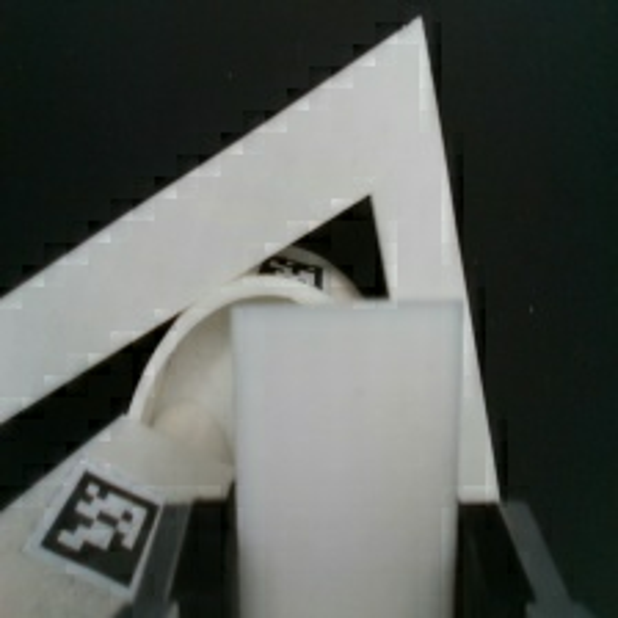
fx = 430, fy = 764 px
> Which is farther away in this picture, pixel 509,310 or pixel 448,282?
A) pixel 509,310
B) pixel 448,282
A
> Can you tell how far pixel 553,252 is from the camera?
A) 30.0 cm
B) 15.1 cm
B
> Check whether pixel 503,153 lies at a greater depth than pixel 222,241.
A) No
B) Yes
B
